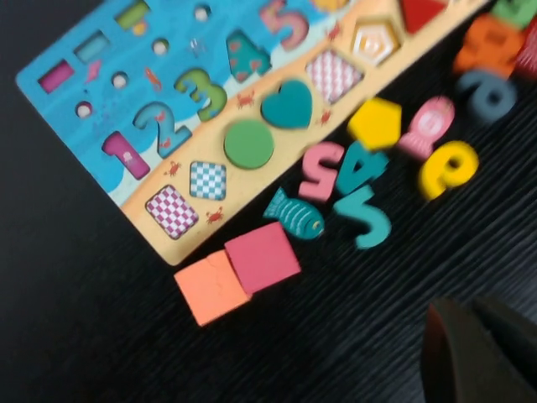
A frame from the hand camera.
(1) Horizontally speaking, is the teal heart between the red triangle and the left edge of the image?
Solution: yes
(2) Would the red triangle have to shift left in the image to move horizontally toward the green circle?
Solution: yes
